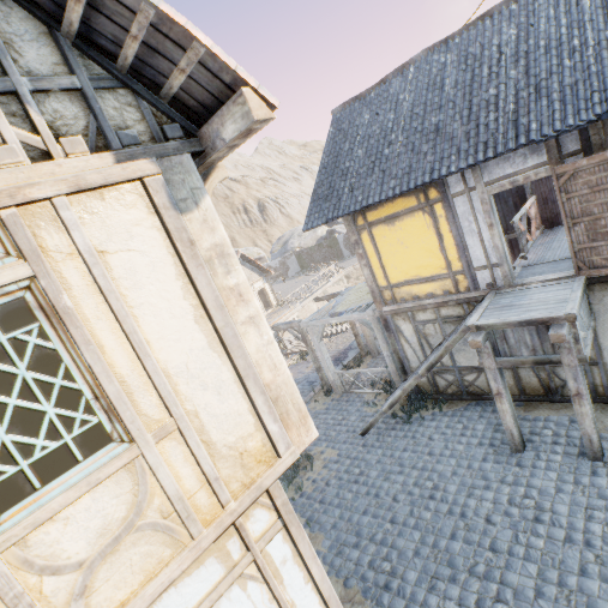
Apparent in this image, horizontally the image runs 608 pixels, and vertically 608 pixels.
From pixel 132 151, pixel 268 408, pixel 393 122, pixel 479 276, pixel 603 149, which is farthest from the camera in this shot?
pixel 393 122

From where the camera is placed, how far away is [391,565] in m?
6.66

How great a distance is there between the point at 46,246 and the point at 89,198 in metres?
0.47

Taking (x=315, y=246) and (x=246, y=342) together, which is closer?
(x=246, y=342)

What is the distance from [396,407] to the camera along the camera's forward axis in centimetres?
1142

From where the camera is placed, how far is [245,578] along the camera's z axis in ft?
11.7

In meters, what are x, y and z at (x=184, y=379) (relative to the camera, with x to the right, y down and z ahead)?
(-0.97, 0.62, 3.21)

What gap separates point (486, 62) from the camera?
27.2 ft

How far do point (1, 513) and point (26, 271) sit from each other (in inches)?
58.9

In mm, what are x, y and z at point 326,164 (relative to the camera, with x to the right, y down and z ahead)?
(715, -4091, 11401)

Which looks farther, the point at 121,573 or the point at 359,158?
the point at 359,158

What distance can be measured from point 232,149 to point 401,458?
8205mm

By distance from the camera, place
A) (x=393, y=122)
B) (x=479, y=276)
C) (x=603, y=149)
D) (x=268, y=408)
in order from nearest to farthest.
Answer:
1. (x=268, y=408)
2. (x=603, y=149)
3. (x=479, y=276)
4. (x=393, y=122)

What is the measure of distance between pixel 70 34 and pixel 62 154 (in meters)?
0.89

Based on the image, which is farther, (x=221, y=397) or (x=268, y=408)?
(x=268, y=408)

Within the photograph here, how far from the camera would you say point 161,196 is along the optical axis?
10.6 ft

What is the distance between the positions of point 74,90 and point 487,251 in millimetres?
7924

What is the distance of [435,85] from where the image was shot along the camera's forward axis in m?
9.17

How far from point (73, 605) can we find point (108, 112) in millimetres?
3553

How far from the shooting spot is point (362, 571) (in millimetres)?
6794

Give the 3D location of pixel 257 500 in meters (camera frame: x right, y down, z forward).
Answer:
(-0.44, 1.91, 3.72)

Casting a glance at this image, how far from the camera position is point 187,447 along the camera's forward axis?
3166 millimetres

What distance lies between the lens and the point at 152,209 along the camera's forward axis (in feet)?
10.6
